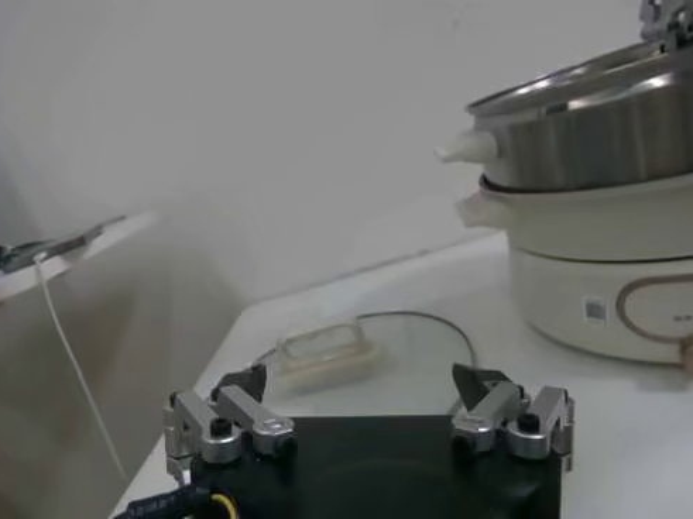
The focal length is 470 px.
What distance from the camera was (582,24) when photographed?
0.668 metres

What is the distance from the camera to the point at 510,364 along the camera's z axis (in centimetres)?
41.2

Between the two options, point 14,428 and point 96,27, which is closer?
point 96,27

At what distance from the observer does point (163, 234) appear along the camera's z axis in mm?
804

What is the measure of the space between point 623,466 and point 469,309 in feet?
0.878

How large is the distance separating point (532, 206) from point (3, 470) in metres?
1.218

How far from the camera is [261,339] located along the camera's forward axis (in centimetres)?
65.5

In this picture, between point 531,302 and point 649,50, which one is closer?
point 531,302

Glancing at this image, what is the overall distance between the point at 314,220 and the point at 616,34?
1.687ft

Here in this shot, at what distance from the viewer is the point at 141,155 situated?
2.516ft

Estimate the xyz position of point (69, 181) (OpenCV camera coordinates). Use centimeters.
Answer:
(-47.8, -13.5, 78.7)

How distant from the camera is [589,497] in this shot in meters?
0.270

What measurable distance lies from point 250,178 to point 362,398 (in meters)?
0.457

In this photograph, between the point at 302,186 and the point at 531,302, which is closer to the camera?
the point at 531,302

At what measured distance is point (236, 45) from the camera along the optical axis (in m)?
0.710

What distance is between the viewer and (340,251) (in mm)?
794

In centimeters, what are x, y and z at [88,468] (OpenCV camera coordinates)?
(-56.0, 45.3, 97.5)

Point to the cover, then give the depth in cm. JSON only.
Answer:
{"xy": [402, 346], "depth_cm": 50.4}
